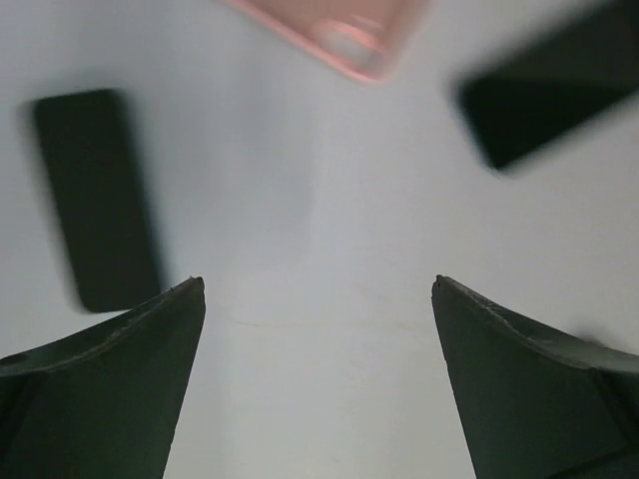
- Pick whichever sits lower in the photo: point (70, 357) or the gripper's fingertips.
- Point (70, 357)
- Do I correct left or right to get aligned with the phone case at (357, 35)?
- Right
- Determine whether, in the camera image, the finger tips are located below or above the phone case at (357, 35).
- Below
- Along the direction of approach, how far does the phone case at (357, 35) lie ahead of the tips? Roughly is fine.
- 18 cm
